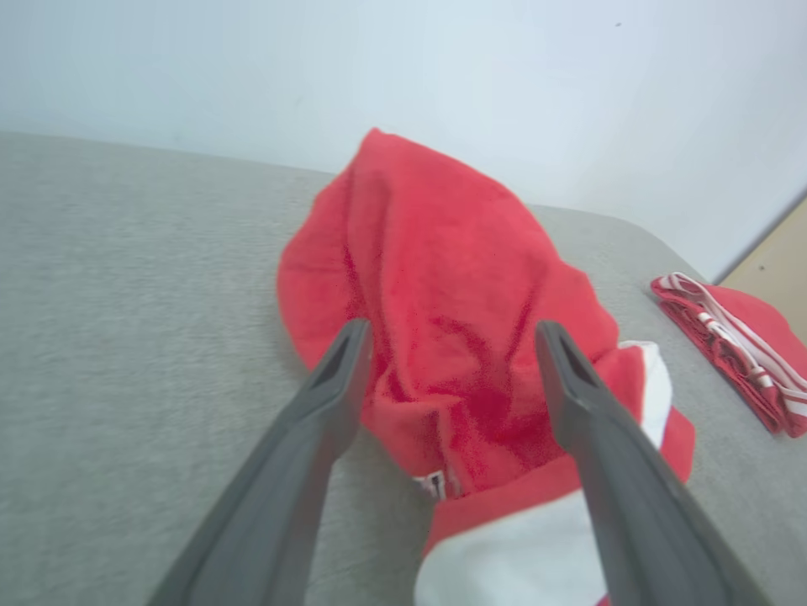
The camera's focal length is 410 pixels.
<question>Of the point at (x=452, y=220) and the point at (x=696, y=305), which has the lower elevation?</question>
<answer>Of the point at (x=452, y=220) and the point at (x=696, y=305), the point at (x=696, y=305) is lower.</answer>
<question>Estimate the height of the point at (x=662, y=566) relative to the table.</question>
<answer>Measured up from the table, the point at (x=662, y=566) is at 115 millimeters.</answer>
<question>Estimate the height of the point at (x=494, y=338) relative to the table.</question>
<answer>Measured up from the table, the point at (x=494, y=338) is at 74 millimeters.</answer>
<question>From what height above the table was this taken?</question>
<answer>The camera is 160 millimeters above the table.</answer>
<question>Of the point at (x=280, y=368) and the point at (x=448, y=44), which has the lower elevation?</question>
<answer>The one that's lower is the point at (x=280, y=368).</answer>
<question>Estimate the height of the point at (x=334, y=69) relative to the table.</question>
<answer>The point at (x=334, y=69) is 16 millimeters above the table.</answer>
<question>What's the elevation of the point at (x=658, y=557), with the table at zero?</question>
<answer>Relative to the table, the height of the point at (x=658, y=557) is 114 millimeters.</answer>
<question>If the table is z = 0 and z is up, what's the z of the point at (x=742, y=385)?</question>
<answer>Measured up from the table, the point at (x=742, y=385) is at 16 millimeters.</answer>
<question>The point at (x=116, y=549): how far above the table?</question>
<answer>Relative to the table, the height of the point at (x=116, y=549) is 0 millimeters.</answer>
